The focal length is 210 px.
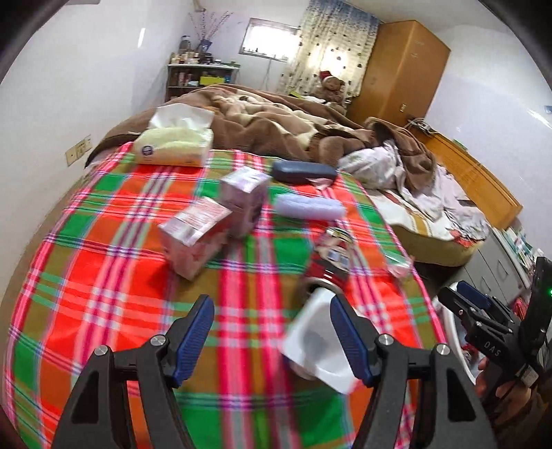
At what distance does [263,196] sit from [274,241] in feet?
0.20

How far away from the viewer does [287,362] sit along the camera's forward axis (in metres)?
0.17

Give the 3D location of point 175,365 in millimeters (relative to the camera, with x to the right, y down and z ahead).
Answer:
(-37, 46, 64)

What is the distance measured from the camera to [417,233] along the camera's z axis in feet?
2.28

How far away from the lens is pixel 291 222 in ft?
0.98

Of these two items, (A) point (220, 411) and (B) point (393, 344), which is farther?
(A) point (220, 411)

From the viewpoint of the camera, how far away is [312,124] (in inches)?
33.55

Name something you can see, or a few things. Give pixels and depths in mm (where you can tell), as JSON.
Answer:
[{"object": "white yogurt cup", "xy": [315, 344], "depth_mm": 142}, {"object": "tissue pack", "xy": [176, 145], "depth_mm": 312}, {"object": "pale plastic roll", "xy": [308, 209], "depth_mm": 288}, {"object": "dark glasses case", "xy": [303, 171]}, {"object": "red can", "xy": [329, 263], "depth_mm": 200}, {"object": "checked tablecloth", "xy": [103, 276], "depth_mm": 167}]

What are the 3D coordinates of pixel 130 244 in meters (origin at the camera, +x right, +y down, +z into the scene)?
(-0.166, 0.003, 0.204)

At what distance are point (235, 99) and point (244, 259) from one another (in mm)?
1279

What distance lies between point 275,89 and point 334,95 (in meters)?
0.72

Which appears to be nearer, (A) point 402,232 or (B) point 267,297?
(B) point 267,297

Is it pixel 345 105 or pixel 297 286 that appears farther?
pixel 345 105

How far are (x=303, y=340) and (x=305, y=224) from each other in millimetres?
198

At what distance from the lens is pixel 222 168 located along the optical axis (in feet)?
1.19

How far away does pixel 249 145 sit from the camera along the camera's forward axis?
20.37 inches

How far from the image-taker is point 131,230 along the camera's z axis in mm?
218

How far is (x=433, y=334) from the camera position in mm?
221
